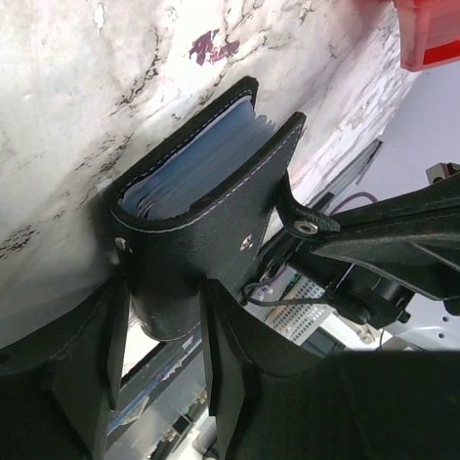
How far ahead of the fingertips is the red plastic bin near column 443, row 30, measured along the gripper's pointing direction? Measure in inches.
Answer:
4.3
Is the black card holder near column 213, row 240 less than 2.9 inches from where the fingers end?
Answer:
Yes
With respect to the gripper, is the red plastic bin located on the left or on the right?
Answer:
right
